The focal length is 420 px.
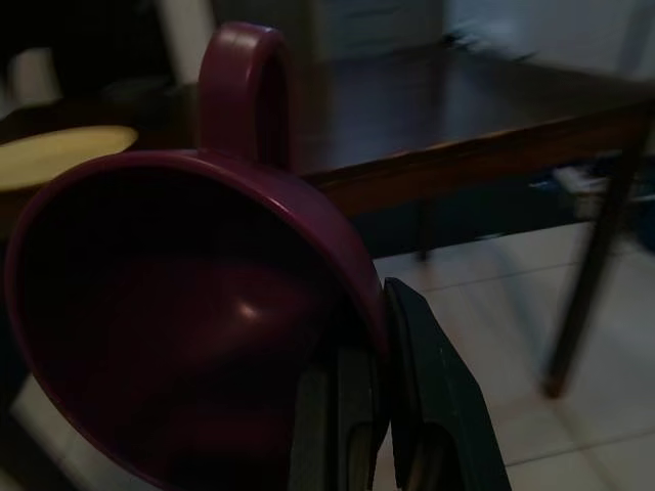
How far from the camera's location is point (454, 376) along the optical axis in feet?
0.233

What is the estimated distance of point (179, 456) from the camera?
4.26 inches

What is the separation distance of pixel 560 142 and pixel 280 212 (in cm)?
54.0

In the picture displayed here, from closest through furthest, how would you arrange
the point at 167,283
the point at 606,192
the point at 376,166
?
the point at 167,283
the point at 376,166
the point at 606,192

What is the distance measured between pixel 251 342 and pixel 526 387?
969 millimetres

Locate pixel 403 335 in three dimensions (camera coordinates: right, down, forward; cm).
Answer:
(1.4, 1.7, 7.7)

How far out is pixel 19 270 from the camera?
8.2 centimetres

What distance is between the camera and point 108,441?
0.329 ft

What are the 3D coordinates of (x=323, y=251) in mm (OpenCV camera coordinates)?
(-1, 2, 70)

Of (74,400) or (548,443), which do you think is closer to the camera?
(74,400)

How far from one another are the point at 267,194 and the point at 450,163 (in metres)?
0.438

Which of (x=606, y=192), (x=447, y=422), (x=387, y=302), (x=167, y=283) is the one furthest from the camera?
(x=606, y=192)

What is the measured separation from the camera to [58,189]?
0.244ft

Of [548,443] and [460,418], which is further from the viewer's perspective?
[548,443]

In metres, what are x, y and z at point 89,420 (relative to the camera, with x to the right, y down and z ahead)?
(-0.057, 0.043, 0.099)

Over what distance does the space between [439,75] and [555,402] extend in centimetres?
72.3

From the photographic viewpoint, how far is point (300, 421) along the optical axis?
0.213 ft

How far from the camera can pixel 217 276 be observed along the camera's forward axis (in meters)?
0.135

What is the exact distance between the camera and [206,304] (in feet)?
0.441

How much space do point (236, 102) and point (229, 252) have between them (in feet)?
0.188

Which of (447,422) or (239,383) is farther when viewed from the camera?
(239,383)

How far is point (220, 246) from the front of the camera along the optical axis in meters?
0.131
